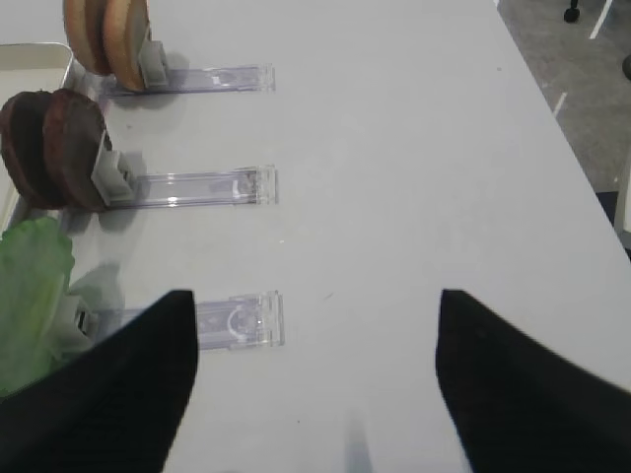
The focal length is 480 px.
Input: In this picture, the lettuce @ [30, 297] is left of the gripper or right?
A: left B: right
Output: A
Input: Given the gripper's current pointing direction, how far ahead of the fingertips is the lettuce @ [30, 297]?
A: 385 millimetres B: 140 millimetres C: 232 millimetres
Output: B
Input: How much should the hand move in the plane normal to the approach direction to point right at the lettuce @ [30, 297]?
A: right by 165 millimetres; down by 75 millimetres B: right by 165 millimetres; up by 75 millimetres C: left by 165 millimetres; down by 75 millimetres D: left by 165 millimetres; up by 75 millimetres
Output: C
